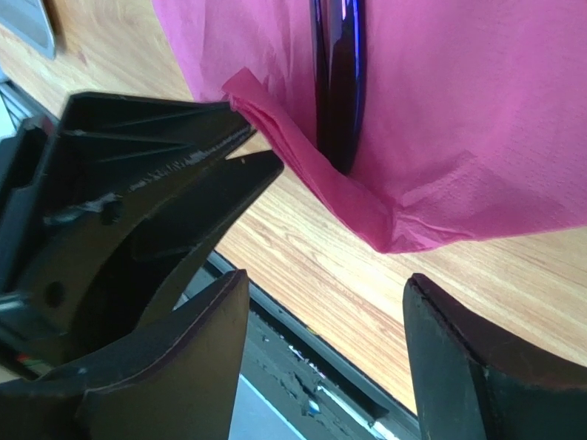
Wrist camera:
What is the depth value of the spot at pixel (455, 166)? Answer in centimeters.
around 18.0 cm
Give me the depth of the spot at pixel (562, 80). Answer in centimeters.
around 13.7 cm
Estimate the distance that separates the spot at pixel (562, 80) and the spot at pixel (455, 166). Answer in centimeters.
around 5.1 cm
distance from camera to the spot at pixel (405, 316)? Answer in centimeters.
around 14.3 cm
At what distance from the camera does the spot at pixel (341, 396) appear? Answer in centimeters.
around 35.1 cm
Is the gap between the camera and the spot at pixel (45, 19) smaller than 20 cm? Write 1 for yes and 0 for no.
0
